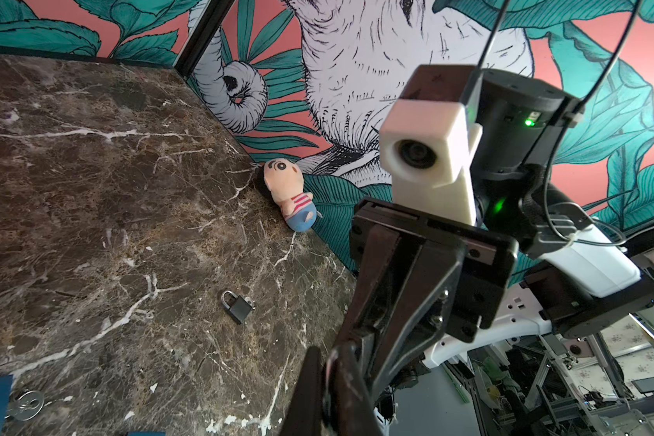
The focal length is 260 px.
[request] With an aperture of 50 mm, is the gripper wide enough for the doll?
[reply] nope
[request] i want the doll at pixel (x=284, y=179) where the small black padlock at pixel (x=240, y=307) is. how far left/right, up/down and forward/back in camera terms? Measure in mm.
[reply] 41 mm to the left; 205 mm down; 176 mm back
